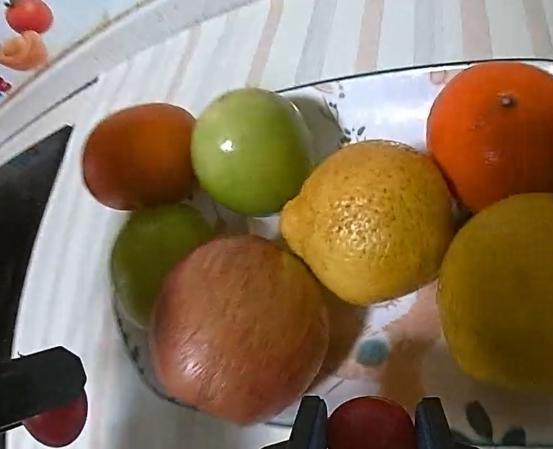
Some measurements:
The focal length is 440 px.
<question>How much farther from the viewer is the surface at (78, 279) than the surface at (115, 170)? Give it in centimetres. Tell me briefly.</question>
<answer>11.1 cm.</answer>
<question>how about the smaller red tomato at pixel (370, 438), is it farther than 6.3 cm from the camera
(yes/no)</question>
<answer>yes</answer>
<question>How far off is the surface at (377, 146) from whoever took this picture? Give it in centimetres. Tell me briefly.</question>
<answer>The depth is 14.1 cm.</answer>
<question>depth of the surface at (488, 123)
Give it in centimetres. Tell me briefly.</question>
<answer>About 12.9 cm from the camera.</answer>
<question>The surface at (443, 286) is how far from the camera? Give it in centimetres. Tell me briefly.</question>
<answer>The surface at (443, 286) sits about 11.9 cm away.</answer>
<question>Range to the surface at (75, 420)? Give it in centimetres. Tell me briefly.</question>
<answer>It's roughly 12.8 cm from the lens.</answer>
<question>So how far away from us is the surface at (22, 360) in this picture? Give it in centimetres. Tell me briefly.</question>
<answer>Around 11.8 cm.</answer>
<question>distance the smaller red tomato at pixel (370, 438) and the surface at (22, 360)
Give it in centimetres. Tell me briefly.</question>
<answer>Just about 10.9 cm.</answer>
